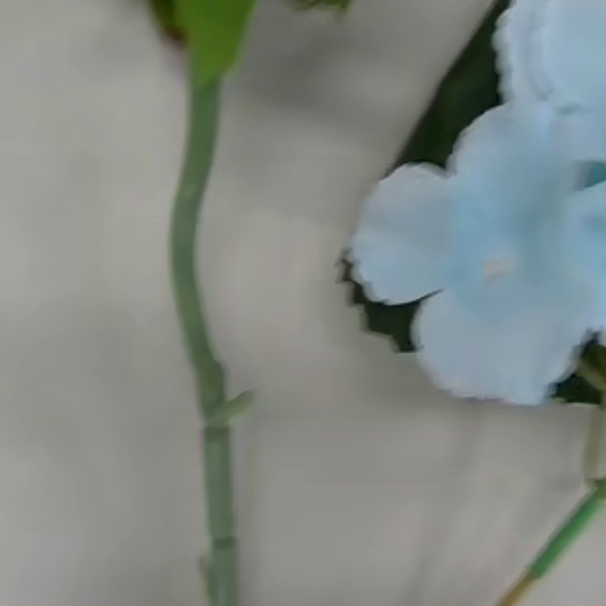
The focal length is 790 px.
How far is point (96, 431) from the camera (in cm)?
16.5
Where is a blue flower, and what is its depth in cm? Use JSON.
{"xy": [489, 248], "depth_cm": 12.9}
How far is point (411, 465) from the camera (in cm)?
19.9
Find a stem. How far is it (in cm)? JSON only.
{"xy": [204, 106], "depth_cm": 12.7}
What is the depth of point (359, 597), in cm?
20.2
